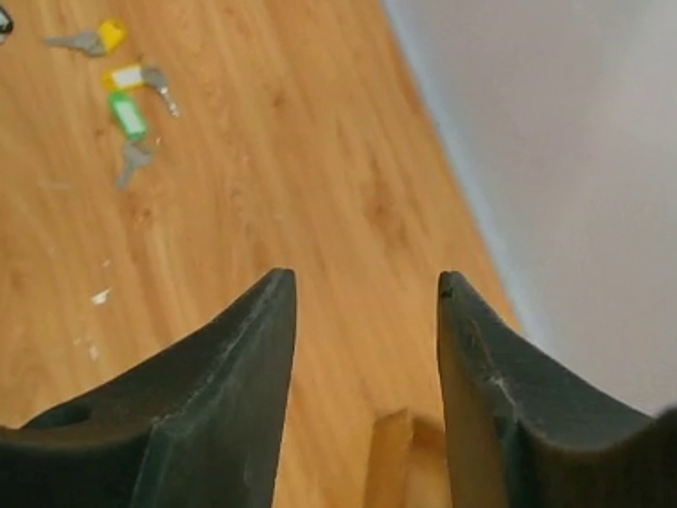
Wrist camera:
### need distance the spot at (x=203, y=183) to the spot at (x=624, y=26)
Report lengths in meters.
Around 0.481 m

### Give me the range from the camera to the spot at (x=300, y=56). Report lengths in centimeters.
Around 78.7 cm

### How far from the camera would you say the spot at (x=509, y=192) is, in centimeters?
Around 85.2 cm

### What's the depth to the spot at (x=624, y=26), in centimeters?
Around 72.7 cm

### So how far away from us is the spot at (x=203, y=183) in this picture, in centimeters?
Around 63.0 cm

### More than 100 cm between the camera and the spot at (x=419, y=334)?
No

